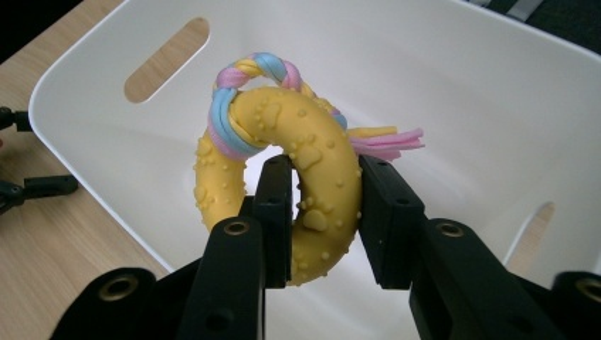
viewer distance to the spot at pixel (329, 30) (centimetres):
23
the spot at pixel (201, 84) camera range (centimetres):
26
the spot at pixel (129, 289) to the spot at pixel (156, 19) straight line (centimetres):
20
estimated 3D distance, the spot at pixel (274, 183) to the spot at pixel (109, 131) (centimetres):
17
depth reading for the spot at pixel (109, 131) (centimetres):
21
sensor-to-spot at pixel (274, 183) distance (centimetres):
9
the spot at pixel (156, 19)-to-spot at pixel (342, 268) depth gap (centimetres):
5
